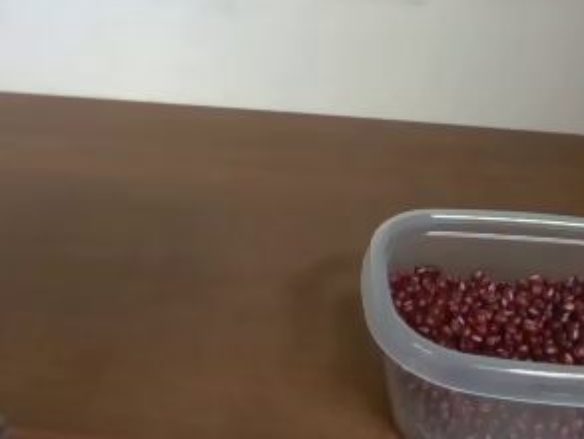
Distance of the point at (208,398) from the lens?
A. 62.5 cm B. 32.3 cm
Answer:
B. 32.3 cm
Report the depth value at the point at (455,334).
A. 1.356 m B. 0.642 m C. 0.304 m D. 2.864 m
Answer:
C. 0.304 m
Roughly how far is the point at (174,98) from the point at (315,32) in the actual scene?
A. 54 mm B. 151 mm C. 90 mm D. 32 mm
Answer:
B. 151 mm
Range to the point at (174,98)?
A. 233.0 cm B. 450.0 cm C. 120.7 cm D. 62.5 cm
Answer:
D. 62.5 cm
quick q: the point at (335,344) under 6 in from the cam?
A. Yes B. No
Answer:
B. No
